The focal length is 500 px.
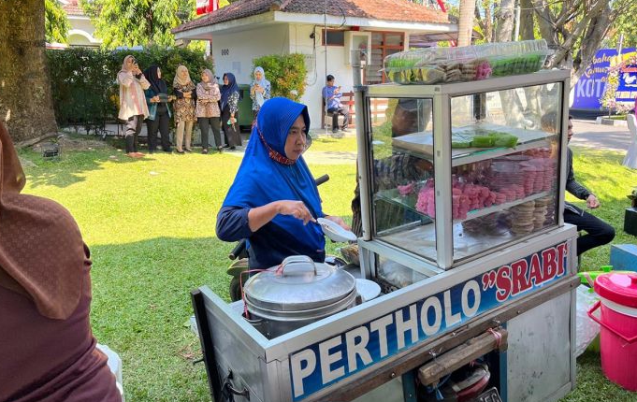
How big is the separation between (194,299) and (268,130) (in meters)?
0.86

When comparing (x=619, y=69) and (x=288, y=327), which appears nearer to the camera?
(x=288, y=327)

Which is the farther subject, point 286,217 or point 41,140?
point 41,140

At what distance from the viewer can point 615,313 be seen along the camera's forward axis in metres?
2.82

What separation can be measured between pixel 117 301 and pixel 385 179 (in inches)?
110

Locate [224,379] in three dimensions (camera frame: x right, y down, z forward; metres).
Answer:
(-0.39, 0.73, 2.08)

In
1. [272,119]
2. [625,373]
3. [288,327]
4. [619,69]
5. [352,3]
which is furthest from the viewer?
[352,3]

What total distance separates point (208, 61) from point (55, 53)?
10.5 ft

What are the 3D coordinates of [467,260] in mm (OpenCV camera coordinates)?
(680, 271, 2307)

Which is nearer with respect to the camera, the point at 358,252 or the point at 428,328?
the point at 428,328

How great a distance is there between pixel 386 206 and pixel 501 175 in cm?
59

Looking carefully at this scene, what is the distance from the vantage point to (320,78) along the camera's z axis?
49.7ft

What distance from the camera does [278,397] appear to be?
1721mm

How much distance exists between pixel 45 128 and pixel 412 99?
940 cm

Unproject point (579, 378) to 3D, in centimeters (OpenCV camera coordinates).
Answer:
(157, 107, 304)

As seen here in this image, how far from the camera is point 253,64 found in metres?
13.4

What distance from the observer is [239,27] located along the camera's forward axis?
15250 millimetres

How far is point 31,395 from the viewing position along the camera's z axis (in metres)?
1.27

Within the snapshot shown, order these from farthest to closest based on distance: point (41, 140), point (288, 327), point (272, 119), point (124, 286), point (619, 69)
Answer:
point (619, 69), point (41, 140), point (124, 286), point (272, 119), point (288, 327)

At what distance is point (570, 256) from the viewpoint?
9.00 feet

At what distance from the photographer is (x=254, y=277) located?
2.05m

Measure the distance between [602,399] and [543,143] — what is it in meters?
1.49

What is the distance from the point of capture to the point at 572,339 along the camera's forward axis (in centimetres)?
280
